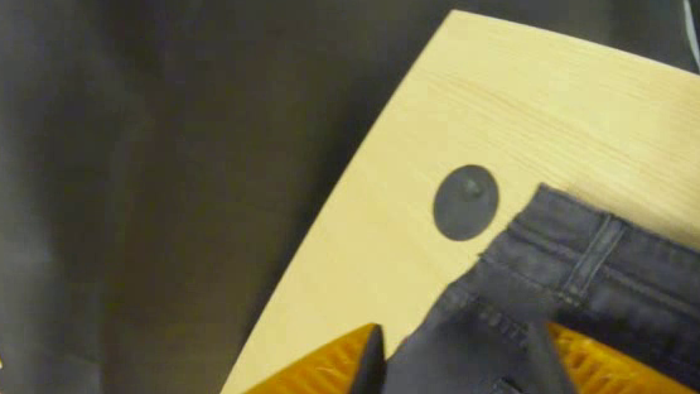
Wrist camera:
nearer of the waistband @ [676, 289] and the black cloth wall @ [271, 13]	the waistband
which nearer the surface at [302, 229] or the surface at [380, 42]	the surface at [380, 42]
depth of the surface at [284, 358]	16.0 in
